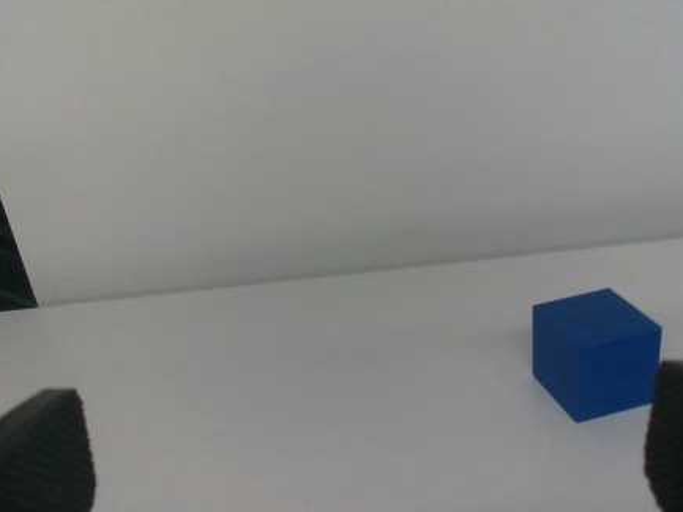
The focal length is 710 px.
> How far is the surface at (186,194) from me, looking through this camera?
614 mm
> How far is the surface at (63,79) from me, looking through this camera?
567 mm
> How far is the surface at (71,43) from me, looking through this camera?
556 mm
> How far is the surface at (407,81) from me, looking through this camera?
581 mm
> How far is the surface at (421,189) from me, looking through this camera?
622 mm
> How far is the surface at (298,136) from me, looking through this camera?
596 mm
